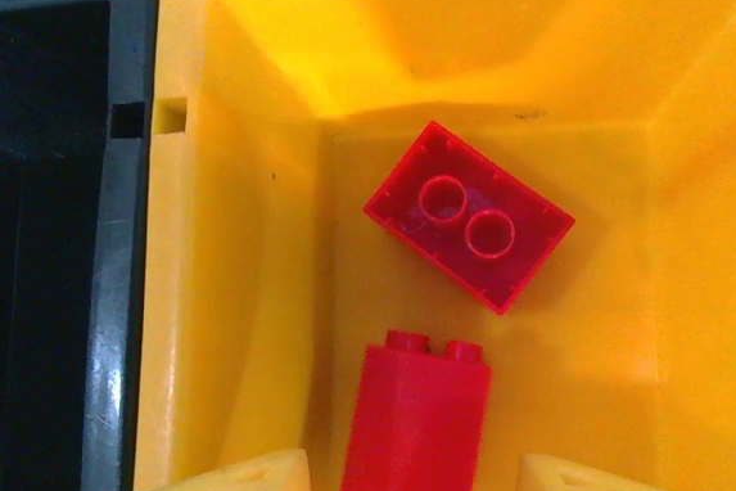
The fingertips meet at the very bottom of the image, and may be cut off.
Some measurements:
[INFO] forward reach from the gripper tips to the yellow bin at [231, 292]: 0.02 m
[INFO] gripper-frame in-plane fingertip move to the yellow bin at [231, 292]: Left 0.04 m / up 0.03 m
